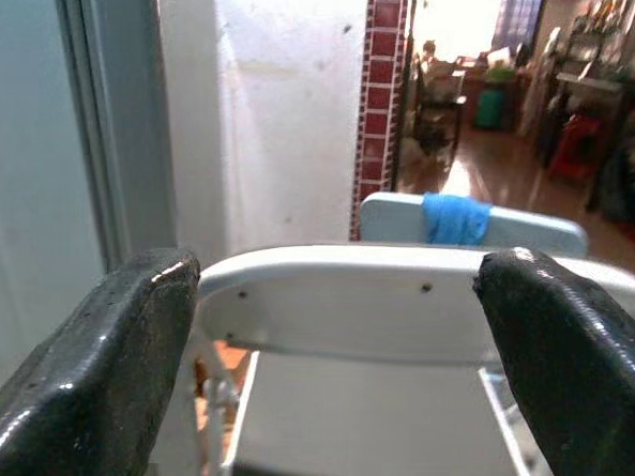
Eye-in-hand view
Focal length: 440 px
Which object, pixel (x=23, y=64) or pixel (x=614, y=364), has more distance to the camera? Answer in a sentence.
Pixel (x=23, y=64) is the farther one.
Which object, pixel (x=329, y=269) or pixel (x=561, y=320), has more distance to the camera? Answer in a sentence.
Pixel (x=329, y=269) is the farther one.
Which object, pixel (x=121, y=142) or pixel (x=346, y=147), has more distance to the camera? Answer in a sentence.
Pixel (x=346, y=147) is the farther one.
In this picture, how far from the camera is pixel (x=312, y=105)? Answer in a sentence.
I'd say 93.3 centimetres.
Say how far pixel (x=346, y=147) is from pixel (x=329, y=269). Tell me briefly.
69.5 centimetres
